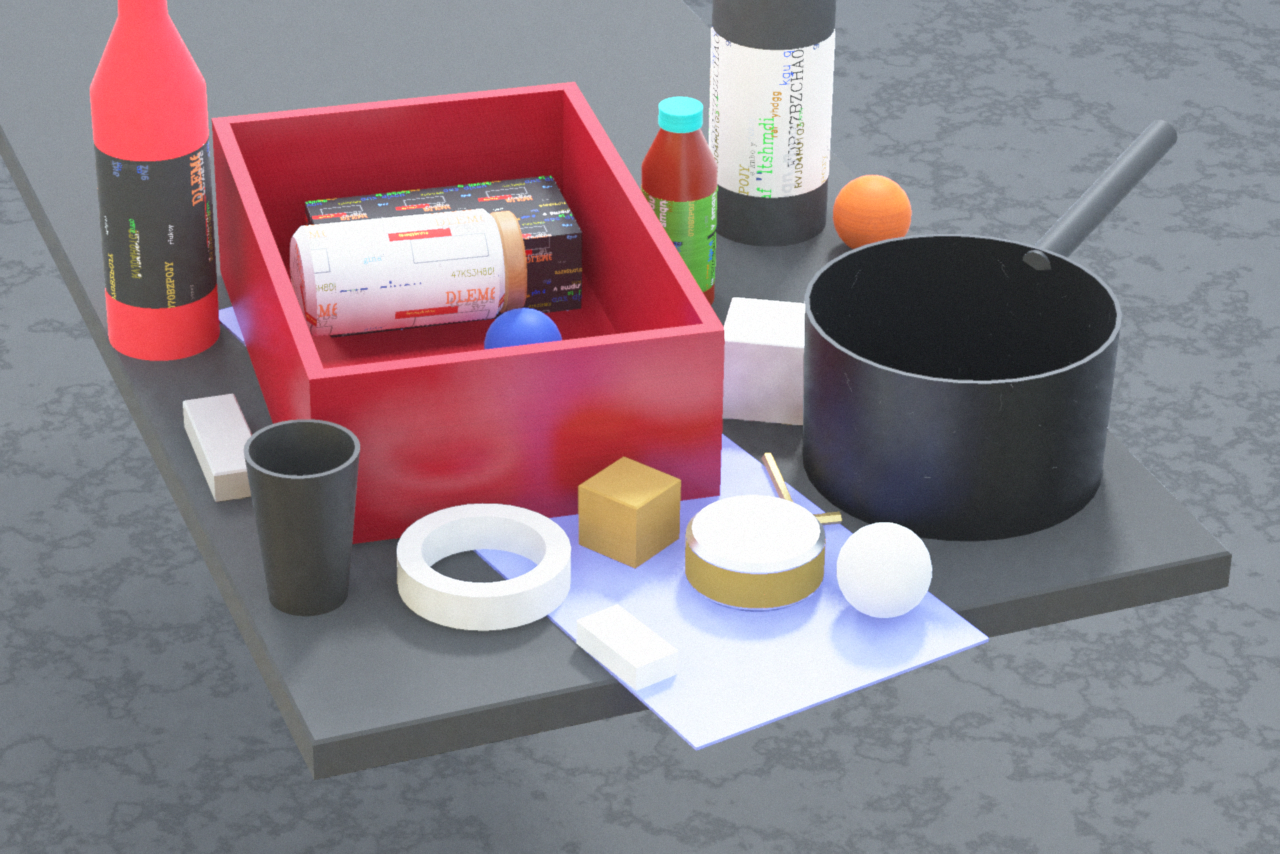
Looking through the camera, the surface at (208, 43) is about 274cm away.
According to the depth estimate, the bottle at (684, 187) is 229cm from the camera.
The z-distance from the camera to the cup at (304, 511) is 196cm.
